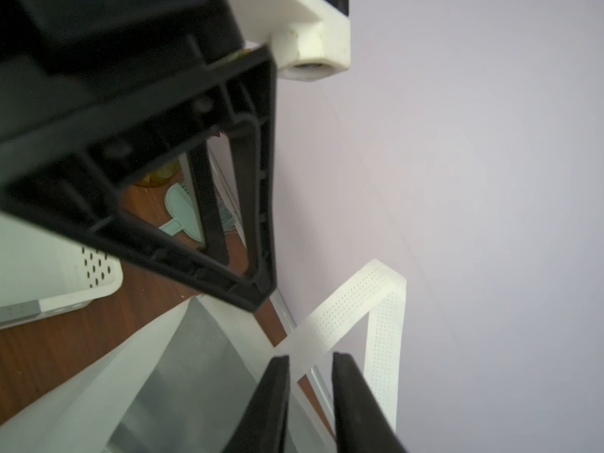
- measured fingertip distance to the white basket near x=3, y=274: 37.1 centimeters.
